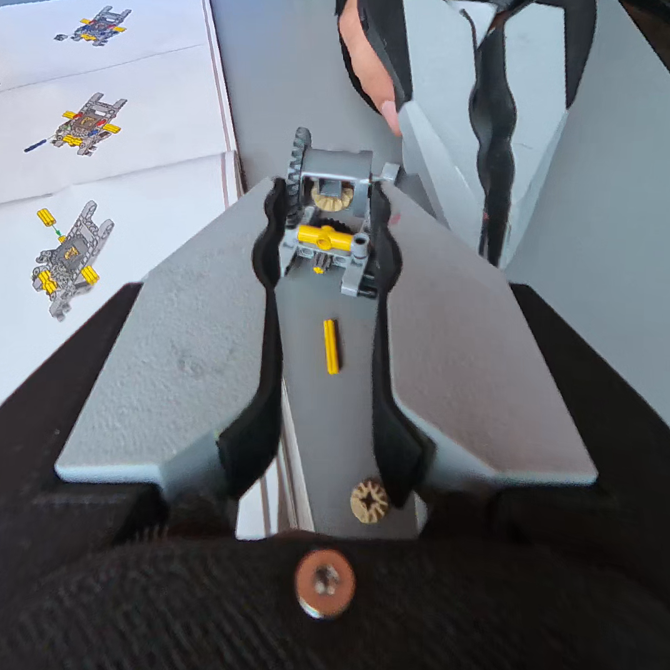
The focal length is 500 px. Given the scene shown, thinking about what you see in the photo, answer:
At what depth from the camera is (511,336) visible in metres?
0.085

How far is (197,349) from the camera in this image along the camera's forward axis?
0.082m

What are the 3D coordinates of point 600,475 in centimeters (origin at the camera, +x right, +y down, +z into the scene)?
(3.3, 1.7, 6.9)

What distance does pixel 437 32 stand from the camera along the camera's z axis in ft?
0.538

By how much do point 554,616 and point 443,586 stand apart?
0.010 m

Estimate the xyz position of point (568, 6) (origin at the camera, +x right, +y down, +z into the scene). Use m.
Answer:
(0.089, -0.125, 0.171)

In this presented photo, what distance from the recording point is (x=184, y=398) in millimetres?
76

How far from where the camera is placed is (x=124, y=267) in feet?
0.773

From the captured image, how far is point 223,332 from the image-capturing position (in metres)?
0.085

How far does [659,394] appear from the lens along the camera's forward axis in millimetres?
196

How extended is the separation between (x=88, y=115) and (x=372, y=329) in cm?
23.9

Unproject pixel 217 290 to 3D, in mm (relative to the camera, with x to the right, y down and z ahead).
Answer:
(-22, -9, 92)

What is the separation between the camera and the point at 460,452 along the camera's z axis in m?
0.071

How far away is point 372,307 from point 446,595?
17.3cm

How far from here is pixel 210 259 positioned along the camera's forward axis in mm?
99
